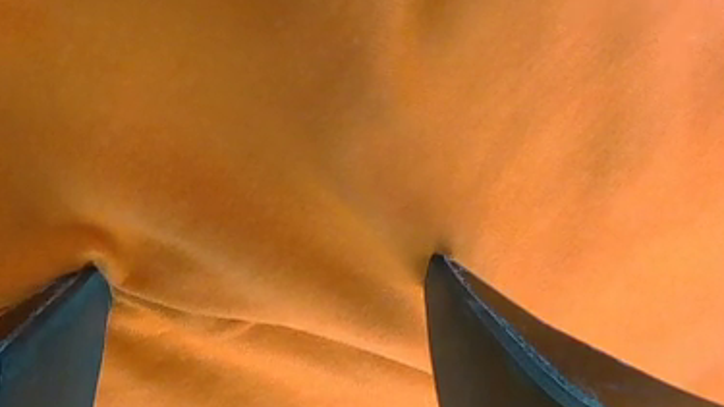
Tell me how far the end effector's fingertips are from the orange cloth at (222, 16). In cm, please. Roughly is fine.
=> 6 centimetres
